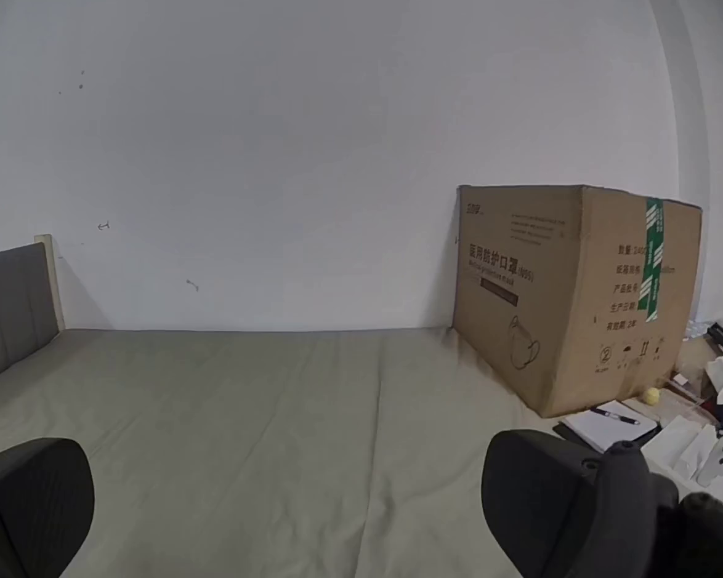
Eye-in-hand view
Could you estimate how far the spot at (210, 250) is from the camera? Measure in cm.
Approximately 108.9 cm.
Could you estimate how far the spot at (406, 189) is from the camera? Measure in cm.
Approximately 115.0 cm.
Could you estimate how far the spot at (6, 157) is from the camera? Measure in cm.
Approximately 82.2 cm.
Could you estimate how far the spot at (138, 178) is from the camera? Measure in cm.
Approximately 97.9 cm.
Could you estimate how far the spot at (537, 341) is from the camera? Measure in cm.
Approximately 76.8 cm.
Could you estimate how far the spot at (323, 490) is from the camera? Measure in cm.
Approximately 50.7 cm.
